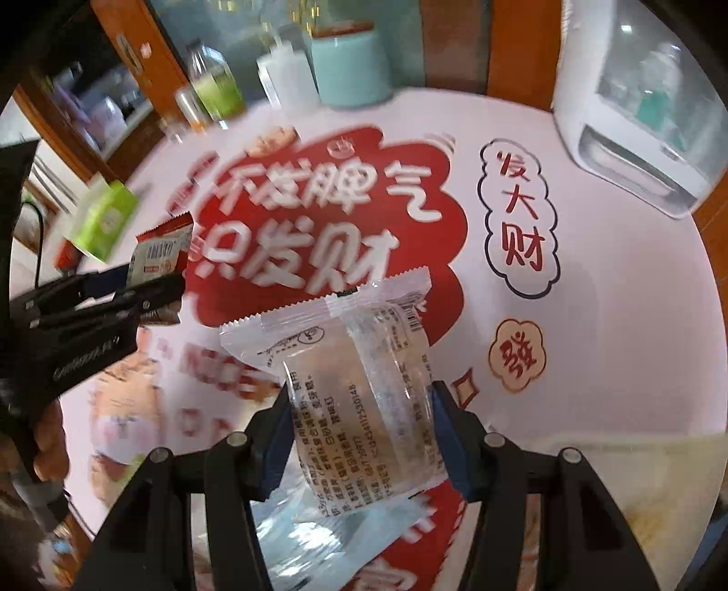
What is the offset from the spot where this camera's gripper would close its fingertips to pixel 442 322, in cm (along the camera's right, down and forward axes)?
(5.9, -3.0, 7.9)

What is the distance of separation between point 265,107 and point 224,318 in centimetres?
42.5

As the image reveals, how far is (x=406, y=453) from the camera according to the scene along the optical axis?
0.103 meters

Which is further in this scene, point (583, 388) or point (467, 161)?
point (467, 161)

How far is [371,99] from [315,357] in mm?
394

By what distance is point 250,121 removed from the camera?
1.241ft

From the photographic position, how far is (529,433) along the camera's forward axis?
0.168 m

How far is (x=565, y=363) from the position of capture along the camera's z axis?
17.9 centimetres

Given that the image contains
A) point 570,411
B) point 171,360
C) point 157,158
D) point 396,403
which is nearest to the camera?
point 396,403

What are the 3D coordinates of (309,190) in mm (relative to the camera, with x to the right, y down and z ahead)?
(-61, -135, 280)

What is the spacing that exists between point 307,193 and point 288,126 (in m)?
0.179

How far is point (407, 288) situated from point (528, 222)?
0.607 ft

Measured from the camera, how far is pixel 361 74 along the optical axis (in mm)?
279

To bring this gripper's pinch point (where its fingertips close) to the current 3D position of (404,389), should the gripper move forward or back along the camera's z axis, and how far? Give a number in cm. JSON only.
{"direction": "back", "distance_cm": 1.9}

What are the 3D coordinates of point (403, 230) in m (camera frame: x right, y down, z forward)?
(0.035, -0.075, 0.243)

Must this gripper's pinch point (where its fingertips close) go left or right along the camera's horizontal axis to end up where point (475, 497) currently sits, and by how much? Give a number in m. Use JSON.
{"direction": "right", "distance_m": 0.030}

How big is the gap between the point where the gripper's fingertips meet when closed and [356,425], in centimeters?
2.5

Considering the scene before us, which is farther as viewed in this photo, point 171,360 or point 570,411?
point 171,360

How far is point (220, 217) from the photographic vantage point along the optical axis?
0.954ft

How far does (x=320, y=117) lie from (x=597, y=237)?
403mm

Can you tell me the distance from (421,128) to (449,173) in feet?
0.320

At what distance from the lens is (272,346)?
11.8cm

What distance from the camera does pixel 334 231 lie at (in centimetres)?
25.3

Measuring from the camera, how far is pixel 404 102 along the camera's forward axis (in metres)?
0.328

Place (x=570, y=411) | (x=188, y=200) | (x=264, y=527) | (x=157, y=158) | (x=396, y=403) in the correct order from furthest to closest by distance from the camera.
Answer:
(x=157, y=158) > (x=188, y=200) > (x=570, y=411) > (x=264, y=527) > (x=396, y=403)

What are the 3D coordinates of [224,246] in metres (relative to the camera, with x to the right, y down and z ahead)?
(-0.153, -0.073, 0.271)

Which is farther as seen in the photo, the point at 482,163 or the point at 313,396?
the point at 482,163
